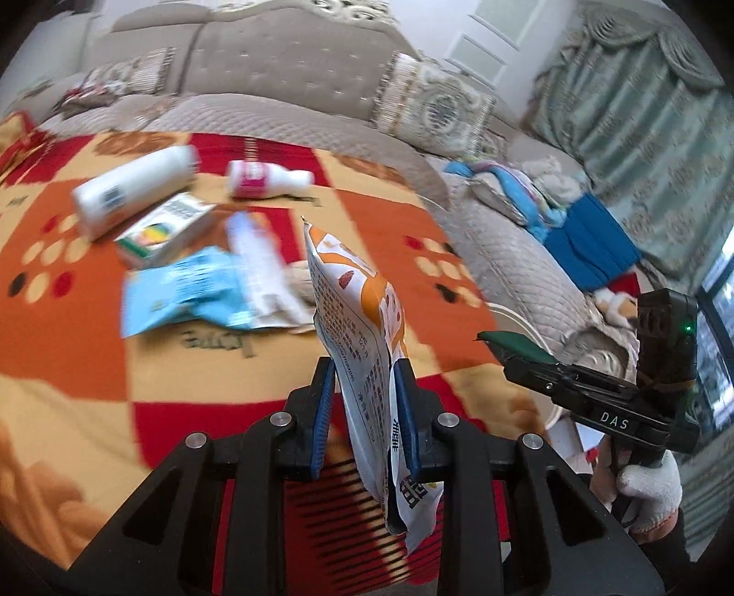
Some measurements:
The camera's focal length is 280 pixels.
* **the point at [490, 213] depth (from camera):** 108 centimeters
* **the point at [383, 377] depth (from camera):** 10 centimeters
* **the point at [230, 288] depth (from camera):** 20 centimeters
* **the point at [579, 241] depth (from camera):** 98 centimeters
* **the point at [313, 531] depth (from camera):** 13 centimeters
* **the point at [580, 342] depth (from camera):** 66 centimeters
